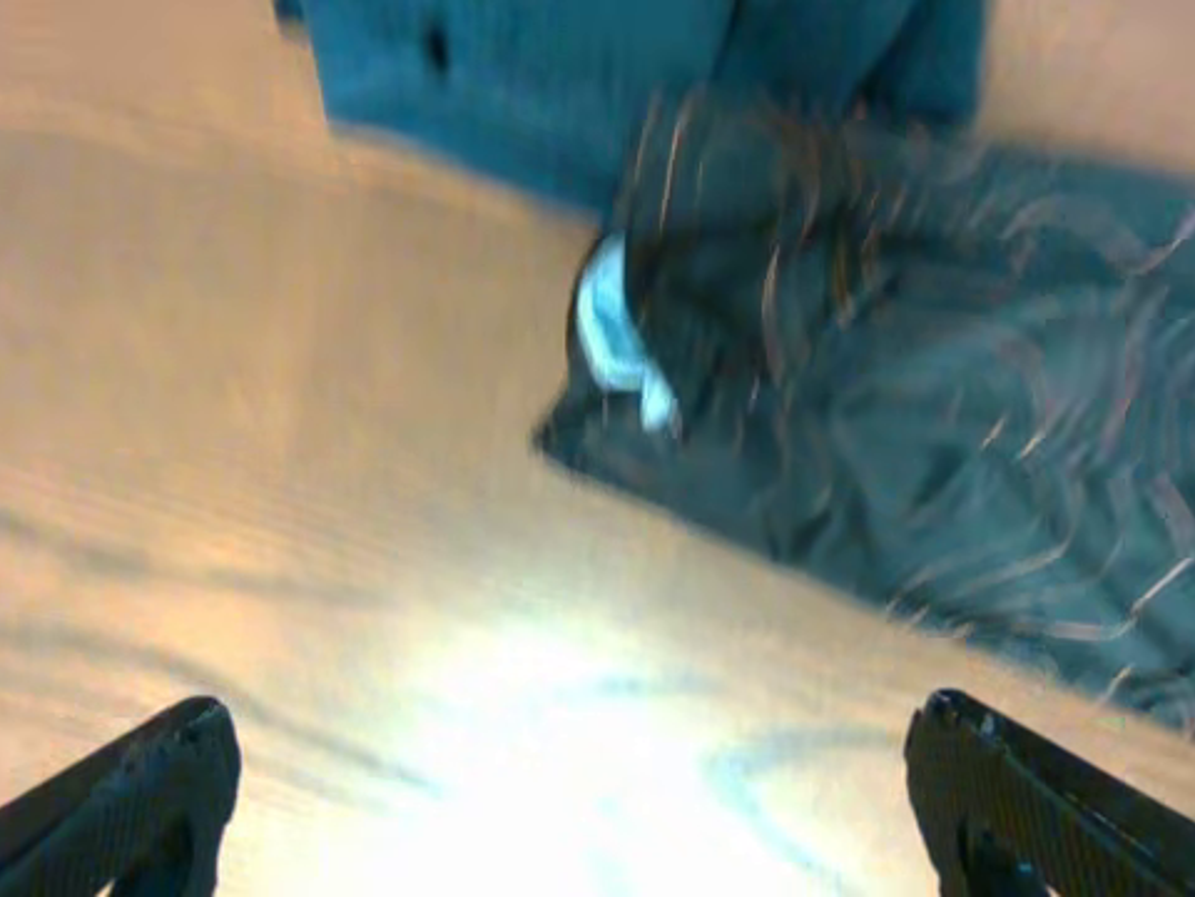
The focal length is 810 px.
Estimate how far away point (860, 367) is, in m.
0.33
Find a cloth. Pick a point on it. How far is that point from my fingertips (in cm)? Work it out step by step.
Where the fingertips would meet: at (566, 737), depth ≈ 9.5 cm
Cloth: at (1007, 350), depth ≈ 33.5 cm
Ahead = object depth - fingertip depth = 33.5 - 9.5 = 24.0 cm
Right of the fingertips ≈ 18.1 cm
Down from the fingertips ≈ -7.6 cm
Straight-line distance = √(ahead² + right² + down²) = √(24.0² + 18.1² + (-7.6)²) = 31.0 cm
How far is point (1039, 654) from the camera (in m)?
0.33
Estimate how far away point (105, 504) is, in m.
0.38
